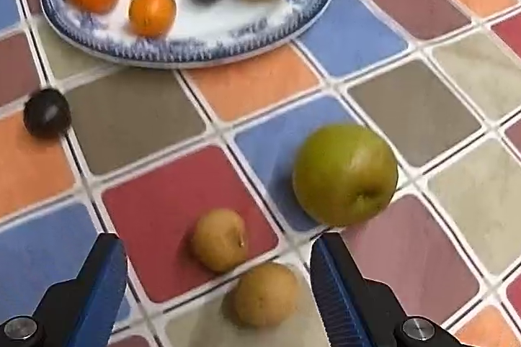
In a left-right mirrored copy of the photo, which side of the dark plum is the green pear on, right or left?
left
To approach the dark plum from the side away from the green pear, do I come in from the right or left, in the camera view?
left
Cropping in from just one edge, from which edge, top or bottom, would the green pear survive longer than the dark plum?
top
